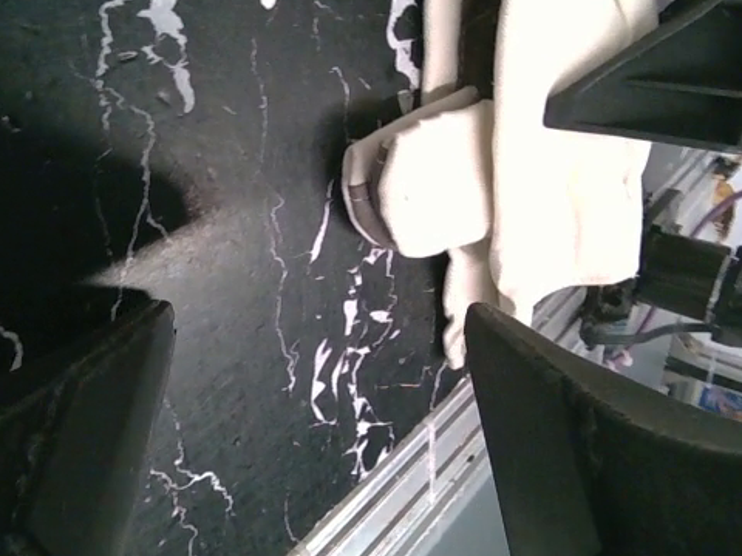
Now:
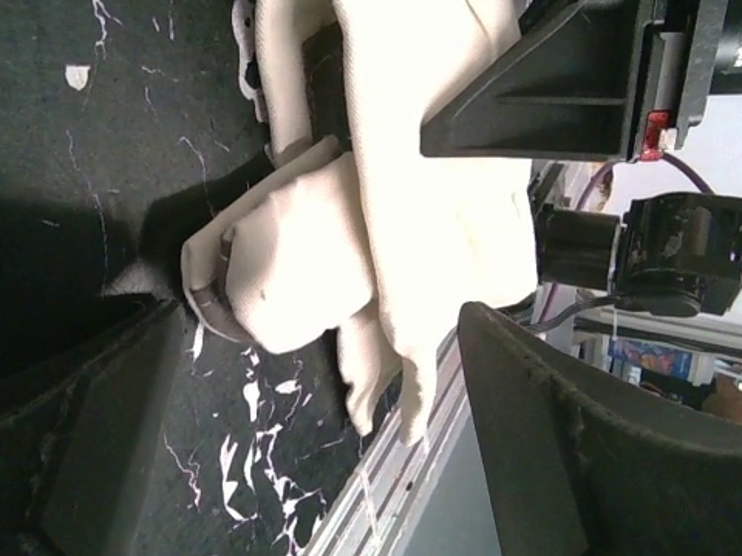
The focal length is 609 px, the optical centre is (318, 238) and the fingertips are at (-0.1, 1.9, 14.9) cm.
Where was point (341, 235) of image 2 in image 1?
[470, 169]
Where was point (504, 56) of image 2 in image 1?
[638, 42]
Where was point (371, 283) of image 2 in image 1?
[489, 220]
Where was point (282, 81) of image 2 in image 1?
[441, 29]
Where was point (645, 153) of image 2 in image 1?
out of view
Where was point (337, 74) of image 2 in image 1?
[488, 30]
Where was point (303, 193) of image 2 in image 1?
[446, 126]
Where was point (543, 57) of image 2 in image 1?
[676, 46]
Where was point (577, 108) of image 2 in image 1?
[702, 97]
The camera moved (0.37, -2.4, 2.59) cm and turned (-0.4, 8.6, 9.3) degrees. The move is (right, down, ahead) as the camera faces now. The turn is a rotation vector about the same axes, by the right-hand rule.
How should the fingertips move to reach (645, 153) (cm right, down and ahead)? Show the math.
Same point in image 1: out of view, so can't triangulate
Estimated depth ~ 23.7 cm
Right of the camera ~ 12.9 cm
Down from the camera ~ -3.4 cm
Offset = (right, down, depth) - fingertips = (12.9, -3.4, 23.7) - (-0.1, 1.9, 14.9) = (13.0, -5.3, 8.8) cm
Between the fingers? no
